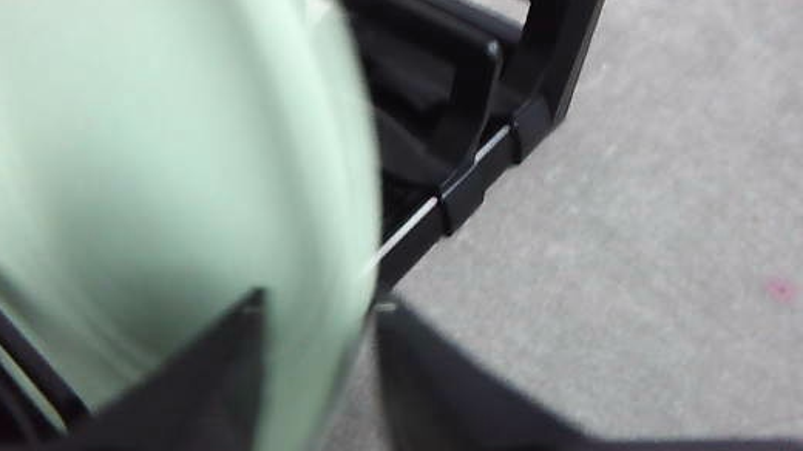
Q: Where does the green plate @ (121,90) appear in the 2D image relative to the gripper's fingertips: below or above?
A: above
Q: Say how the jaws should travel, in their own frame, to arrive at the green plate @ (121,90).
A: left 4.2 cm, up 3.5 cm and forward 3.0 cm
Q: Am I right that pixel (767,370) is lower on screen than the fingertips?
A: yes
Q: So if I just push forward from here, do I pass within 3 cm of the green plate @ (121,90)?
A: no
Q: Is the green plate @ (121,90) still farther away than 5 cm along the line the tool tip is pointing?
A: no
